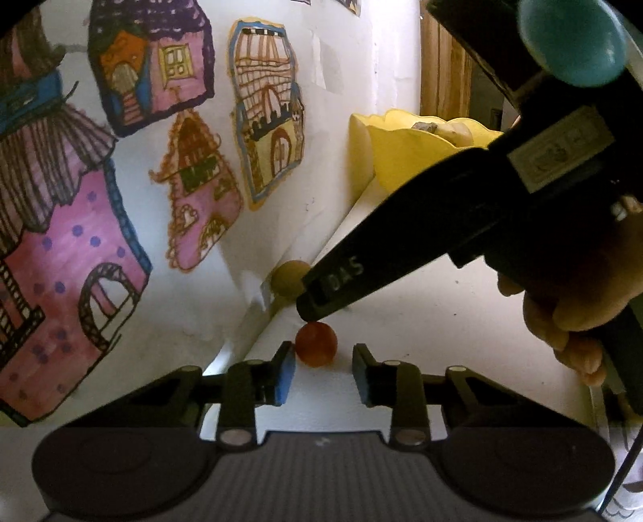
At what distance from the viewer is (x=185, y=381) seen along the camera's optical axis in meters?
0.087

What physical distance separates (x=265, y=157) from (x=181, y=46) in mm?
77

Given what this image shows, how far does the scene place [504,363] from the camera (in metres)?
0.160

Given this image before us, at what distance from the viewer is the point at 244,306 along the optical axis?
0.157 meters

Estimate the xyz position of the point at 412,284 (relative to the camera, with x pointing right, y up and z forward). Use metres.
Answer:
(0.070, -0.004, 0.227)

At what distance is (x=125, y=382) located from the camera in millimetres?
84

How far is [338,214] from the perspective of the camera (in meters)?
0.309

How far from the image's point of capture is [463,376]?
8.9cm

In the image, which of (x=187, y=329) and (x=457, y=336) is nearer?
(x=187, y=329)

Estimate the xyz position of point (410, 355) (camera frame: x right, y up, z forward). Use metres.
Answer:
(0.054, -0.047, 0.172)

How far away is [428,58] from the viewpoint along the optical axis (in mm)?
322

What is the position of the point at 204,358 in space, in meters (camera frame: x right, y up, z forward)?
(-0.054, -0.036, 0.125)

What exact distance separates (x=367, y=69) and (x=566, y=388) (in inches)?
16.13

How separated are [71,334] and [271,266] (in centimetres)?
12.9

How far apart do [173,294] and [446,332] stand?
0.165 meters

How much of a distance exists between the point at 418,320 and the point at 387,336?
0.027m

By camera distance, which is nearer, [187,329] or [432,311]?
[187,329]

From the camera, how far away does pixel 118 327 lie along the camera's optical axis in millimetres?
80

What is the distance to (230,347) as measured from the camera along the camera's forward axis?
0.502 ft

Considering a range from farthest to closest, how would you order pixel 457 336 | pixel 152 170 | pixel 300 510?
pixel 457 336
pixel 152 170
pixel 300 510

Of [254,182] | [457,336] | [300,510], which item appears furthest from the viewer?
[457,336]

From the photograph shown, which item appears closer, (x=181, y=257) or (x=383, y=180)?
(x=181, y=257)

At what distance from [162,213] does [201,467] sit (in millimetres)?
80
